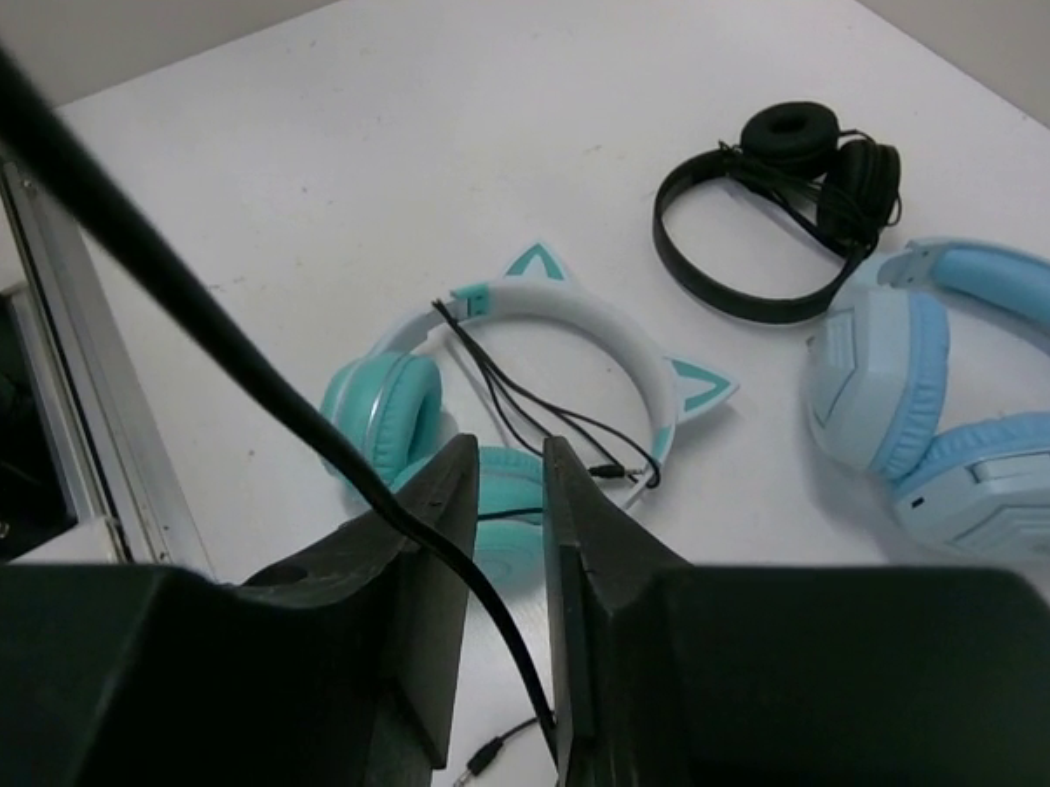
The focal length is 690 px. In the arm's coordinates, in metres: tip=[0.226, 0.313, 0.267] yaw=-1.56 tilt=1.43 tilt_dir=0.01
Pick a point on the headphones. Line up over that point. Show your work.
Headphones: pixel (986, 489)
Spot straight below the gripper: (539, 650)
Gap right in the picture ≈ 0.209 m
Gap up in the picture ≈ 0.056 m
Picture right, in the arm's axes = (cos(yaw), sin(yaw)) = (cos(-1.56), sin(-1.56)) = (0.011, -1.000)
Picture up, in the arm's axes = (-sin(yaw), cos(yaw)) = (1.000, 0.011)
Move = gap right × picture right + gap up × picture up = 0.209 × (0.011, -1.000) + 0.056 × (1.000, 0.011) = (0.058, -0.208) m
Goal = tip + move = (0.226, 0.313) + (0.058, -0.208) = (0.284, 0.105) m
Distance to move = √(0.058² + (-0.208)²) = 0.216 m
Lined up before moving (within 0.02 m)? 0.216 ≥ 0.02, so no
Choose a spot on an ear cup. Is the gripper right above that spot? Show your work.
Ear cup: pixel (916, 416)
Spot straight below the gripper: (539, 650)
Gap right in the picture ≈ 0.184 m
Gap up in the picture ≈ 0.091 m
Picture right, in the arm's axes = (cos(yaw), sin(yaw)) = (cos(-1.56), sin(-1.56)) = (0.011, -1.000)
Picture up, in the arm's axes = (-sin(yaw), cos(yaw)) = (1.000, 0.011)
Move = gap right × picture right + gap up × picture up = 0.184 × (0.011, -1.000) + 0.091 × (1.000, 0.011) = (0.093, -0.183) m
Goal = tip + move = (0.226, 0.313) + (0.093, -0.183) = (0.319, 0.130) m
Distance to move = √(0.093² + (-0.183)²) = 0.205 m
Lined up (within 0.02 m)? 0.205 ≥ 0.02, so no
